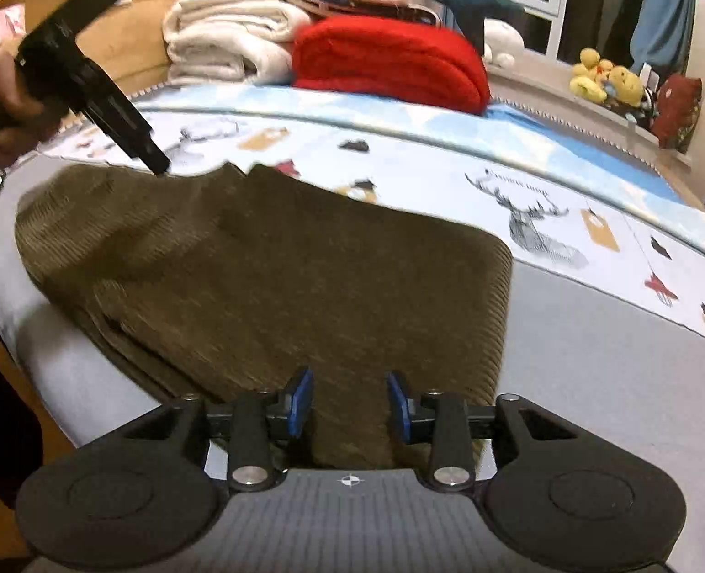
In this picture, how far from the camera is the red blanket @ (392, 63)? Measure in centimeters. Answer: 78.7 centimeters.
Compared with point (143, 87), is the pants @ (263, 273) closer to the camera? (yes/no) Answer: Yes.
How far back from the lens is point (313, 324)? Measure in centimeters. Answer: 24.8 centimeters.
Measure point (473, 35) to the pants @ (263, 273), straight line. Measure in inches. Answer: 41.3 inches.
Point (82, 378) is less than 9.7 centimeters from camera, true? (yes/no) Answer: No.
